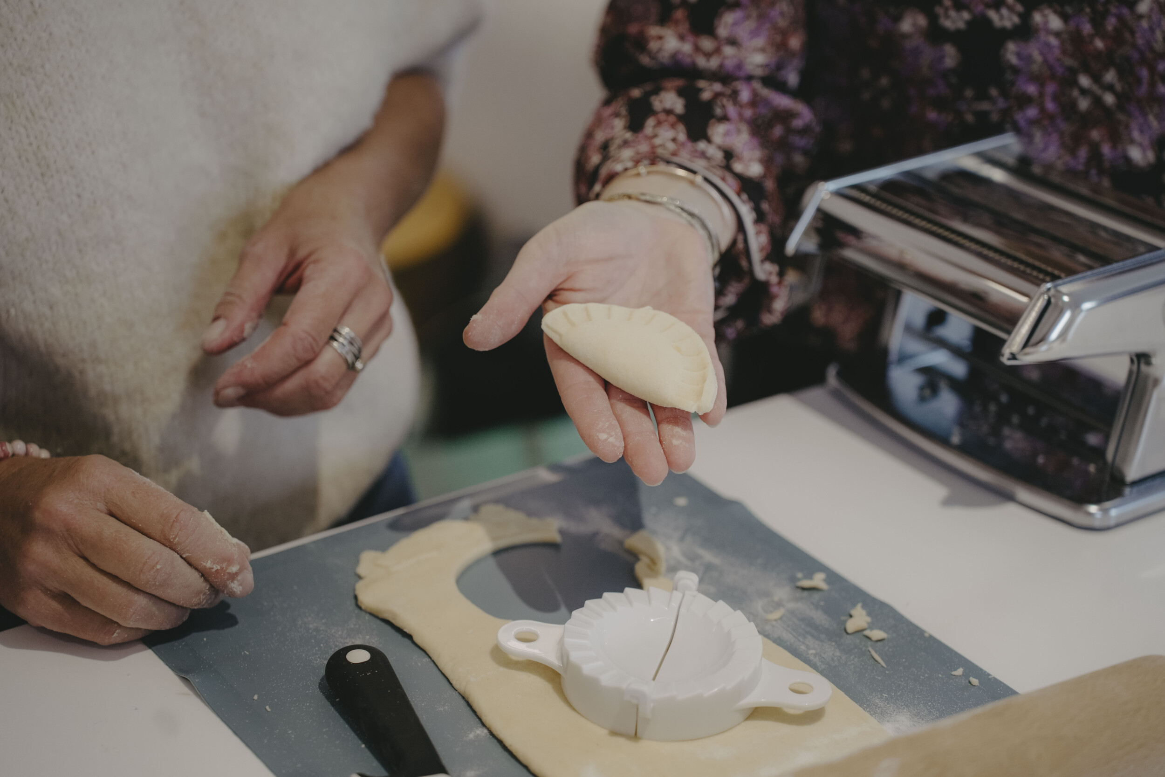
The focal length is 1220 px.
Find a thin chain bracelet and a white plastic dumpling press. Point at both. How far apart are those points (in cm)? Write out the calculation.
Thin chain bracelet: at (681, 213), depth ≈ 61.7 cm
White plastic dumpling press: at (663, 663), depth ≈ 49.4 cm
Offset in the image plane ≈ 20.0 cm
Depth offset = 61.7 - 49.4 = 12.3 cm
Total distance = √(offset in the image plane² + depth offset²) = √(20.0² + 12.3²) = 23.5 cm
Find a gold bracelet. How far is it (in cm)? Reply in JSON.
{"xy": [686, 178], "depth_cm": 63.6}
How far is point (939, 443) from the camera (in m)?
0.66
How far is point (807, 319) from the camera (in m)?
0.78
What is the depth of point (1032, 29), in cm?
63.2
